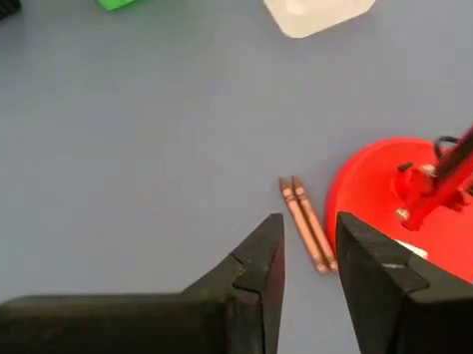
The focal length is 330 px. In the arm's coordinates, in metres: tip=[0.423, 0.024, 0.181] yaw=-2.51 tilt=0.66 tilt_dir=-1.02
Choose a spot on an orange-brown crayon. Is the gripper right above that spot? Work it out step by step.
Orange-brown crayon: pixel (284, 187)
Where the gripper would land: (279, 263)
Offset right in the picture ≈ 0.005 m
Offset up in the picture ≈ 0.066 m
Picture right, in the arm's axes = (cos(yaw), sin(yaw)) = (cos(-2.51), sin(-2.51)) = (-0.807, -0.590)
Picture up, in the arm's axes = (-sin(yaw), cos(yaw)) = (0.590, -0.807)
Move = offset right × picture right + offset up × picture up = 0.005 × (-0.807, -0.590) + 0.066 × (0.590, -0.807) = (0.035, -0.056) m
New position = tip + move = (0.423, 0.024) + (0.035, -0.056) = (0.458, -0.032) m
Distance to move = √(0.035² + (-0.056)²) = 0.066 m
Lined up (within 0.02 m)? 0.066 ≥ 0.02, so no
